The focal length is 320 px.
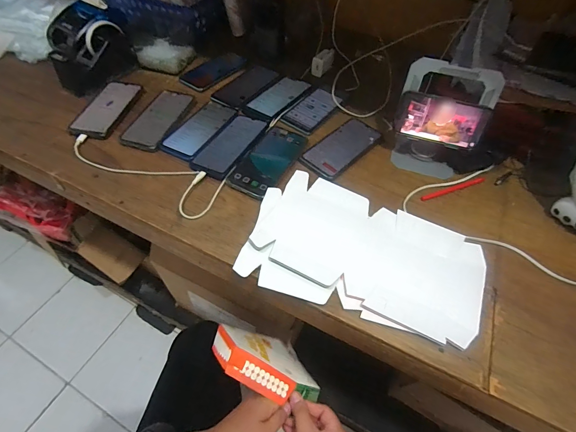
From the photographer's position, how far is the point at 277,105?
0.668 m

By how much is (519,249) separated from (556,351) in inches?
5.78

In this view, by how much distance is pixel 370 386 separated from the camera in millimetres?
900

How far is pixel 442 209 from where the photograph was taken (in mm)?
533

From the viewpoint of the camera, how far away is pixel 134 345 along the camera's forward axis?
3.676 ft

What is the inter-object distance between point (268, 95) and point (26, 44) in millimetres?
601

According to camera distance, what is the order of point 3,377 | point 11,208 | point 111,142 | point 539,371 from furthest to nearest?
point 3,377 → point 11,208 → point 111,142 → point 539,371

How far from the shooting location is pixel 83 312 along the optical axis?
46.82 inches

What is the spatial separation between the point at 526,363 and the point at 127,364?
1.151 metres

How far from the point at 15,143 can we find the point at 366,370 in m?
0.994

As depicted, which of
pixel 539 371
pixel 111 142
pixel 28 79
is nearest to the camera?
pixel 539 371

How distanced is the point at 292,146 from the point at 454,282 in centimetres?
35.3

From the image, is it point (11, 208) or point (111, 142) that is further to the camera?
point (11, 208)

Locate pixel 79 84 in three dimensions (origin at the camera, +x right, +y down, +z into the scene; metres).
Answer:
(-0.445, -0.281, 0.678)

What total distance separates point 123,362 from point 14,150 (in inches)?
32.03

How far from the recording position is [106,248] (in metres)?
0.960

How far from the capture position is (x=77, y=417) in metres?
1.003

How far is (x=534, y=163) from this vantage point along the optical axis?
0.580 m

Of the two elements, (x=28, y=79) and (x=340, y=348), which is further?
(x=340, y=348)

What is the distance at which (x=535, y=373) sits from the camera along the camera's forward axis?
0.377 m

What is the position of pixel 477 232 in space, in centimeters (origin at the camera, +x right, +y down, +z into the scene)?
(30.3, 2.6, 50.7)

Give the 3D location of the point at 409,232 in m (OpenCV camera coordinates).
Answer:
(0.186, 0.026, 0.486)

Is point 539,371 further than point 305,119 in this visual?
No
